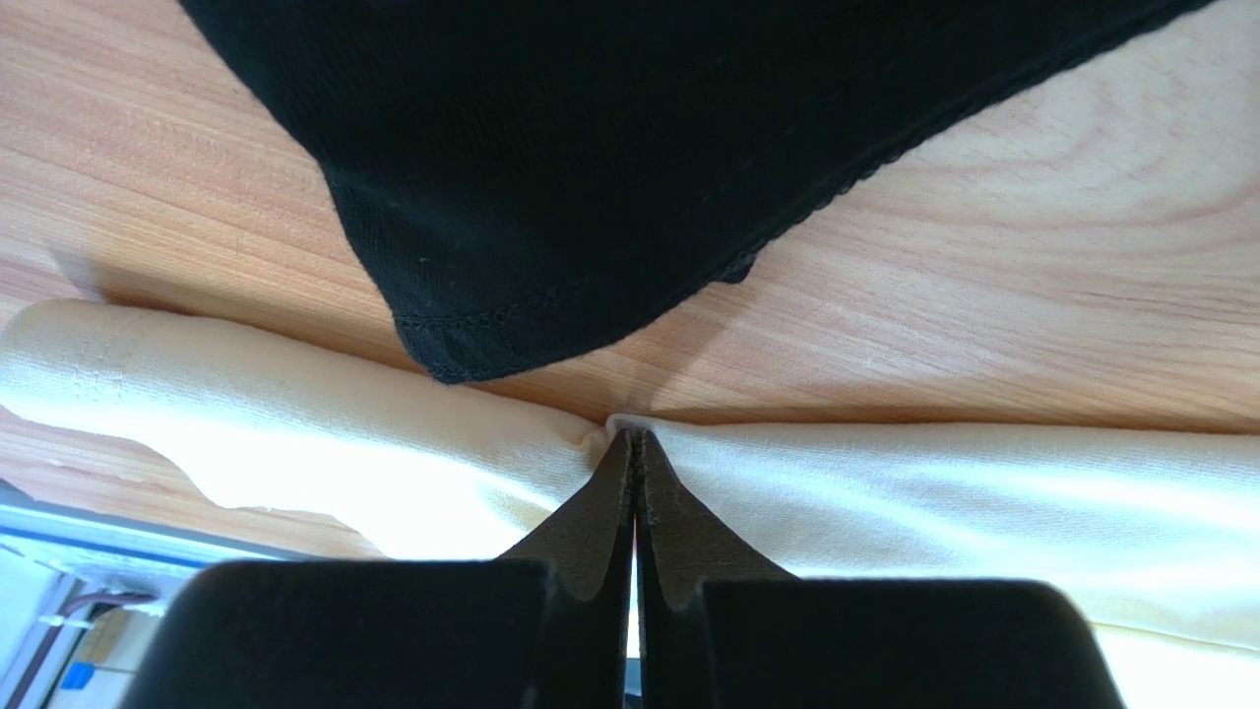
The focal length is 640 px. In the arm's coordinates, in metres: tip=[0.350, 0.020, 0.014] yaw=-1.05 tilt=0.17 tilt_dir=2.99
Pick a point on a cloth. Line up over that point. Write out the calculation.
Cloth: at (571, 149)
Spot straight below the gripper: (637, 425)
Error right in the picture ≈ -0.003 m
Error up in the picture ≈ 0.101 m
Picture right, in the arm's axes = (cos(yaw), sin(yaw)) = (cos(-1.05), sin(-1.05)) = (0.498, -0.867)
Picture up, in the arm's axes = (-sin(yaw), cos(yaw)) = (0.867, 0.498)
Move = error right × picture right + error up × picture up = -0.003 × (0.498, -0.867) + 0.101 × (0.867, 0.498) = (0.086, 0.053) m
Goal = tip + move = (0.350, 0.020) + (0.086, 0.053) = (0.436, 0.073) m
Length of the move = √(0.086² + 0.053²) = 0.101 m
Lined up before the move (within 0.02 m)? 0.101 ≥ 0.02, so no
